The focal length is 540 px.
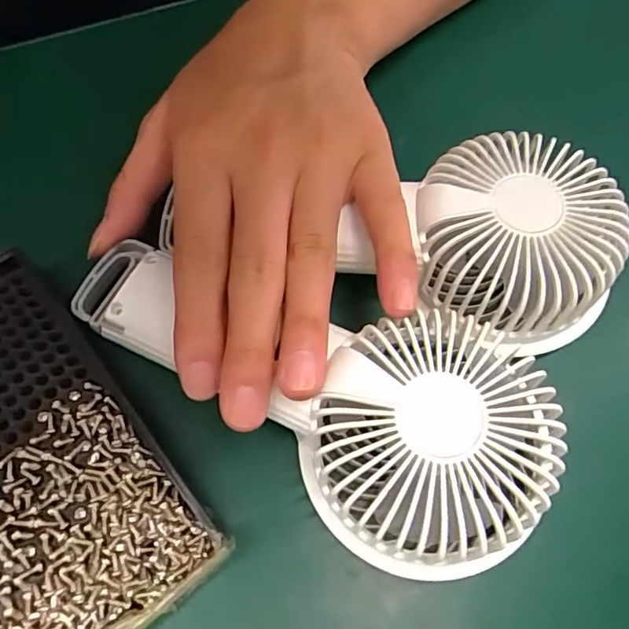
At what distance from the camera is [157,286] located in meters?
0.202

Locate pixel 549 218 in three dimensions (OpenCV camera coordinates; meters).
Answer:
(0.085, -0.034, 0.196)

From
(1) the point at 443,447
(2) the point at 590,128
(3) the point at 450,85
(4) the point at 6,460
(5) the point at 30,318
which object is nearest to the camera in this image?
(1) the point at 443,447

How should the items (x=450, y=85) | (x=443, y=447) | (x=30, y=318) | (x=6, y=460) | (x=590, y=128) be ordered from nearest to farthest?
(x=443, y=447), (x=6, y=460), (x=30, y=318), (x=590, y=128), (x=450, y=85)

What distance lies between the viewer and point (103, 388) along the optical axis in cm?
19.6

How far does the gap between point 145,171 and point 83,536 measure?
0.454 ft

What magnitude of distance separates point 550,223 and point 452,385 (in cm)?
7.3

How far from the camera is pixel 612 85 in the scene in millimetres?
454

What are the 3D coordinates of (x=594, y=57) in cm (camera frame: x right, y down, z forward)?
(24.7, -22.7, 48.0)

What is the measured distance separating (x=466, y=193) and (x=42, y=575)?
7.68 inches

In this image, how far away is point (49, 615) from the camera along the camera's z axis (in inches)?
6.50

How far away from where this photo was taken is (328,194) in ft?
0.646

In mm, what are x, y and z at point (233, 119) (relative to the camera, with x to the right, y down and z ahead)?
(-29, -70, 197)

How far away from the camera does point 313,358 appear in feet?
0.570

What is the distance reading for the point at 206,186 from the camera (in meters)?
0.192

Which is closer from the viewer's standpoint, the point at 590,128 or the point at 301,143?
the point at 301,143

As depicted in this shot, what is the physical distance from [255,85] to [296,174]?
0.040 meters

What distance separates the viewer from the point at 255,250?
0.590 ft

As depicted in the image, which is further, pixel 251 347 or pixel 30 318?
pixel 30 318

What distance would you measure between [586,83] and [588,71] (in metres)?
0.011

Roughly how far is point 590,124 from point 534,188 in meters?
0.331

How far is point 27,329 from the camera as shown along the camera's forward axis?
206 millimetres
